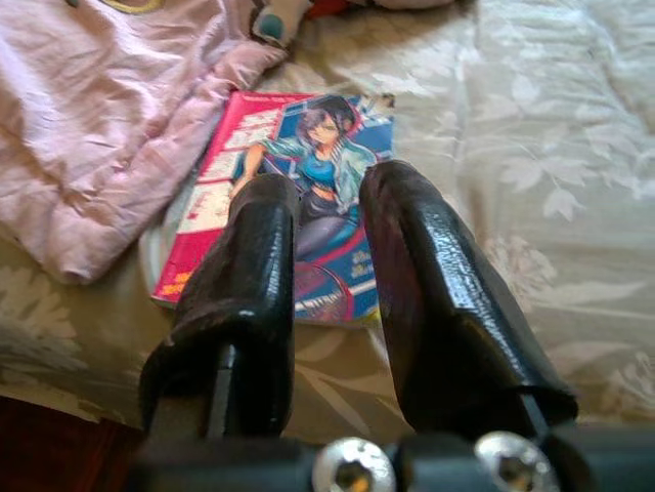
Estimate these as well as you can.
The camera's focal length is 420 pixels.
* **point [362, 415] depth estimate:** 10.4 in
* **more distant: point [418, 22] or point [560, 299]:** Point [418, 22]
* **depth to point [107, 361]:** 11.6 in
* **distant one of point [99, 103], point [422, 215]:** Point [99, 103]
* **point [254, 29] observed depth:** 15.8 in
